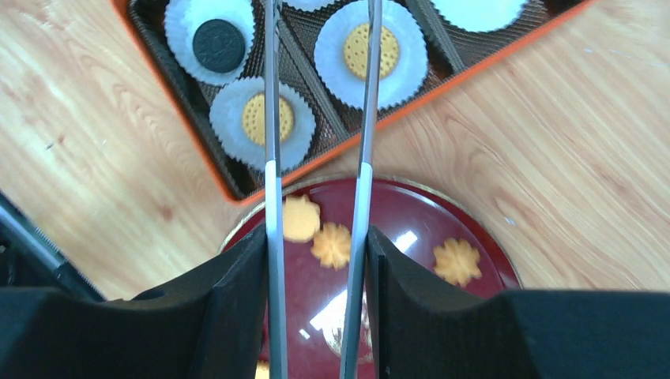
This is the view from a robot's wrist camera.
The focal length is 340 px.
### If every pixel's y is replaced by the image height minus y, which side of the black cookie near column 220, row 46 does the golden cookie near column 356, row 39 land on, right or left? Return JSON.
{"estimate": "right"}

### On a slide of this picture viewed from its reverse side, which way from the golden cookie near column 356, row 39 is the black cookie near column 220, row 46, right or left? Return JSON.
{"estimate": "right"}

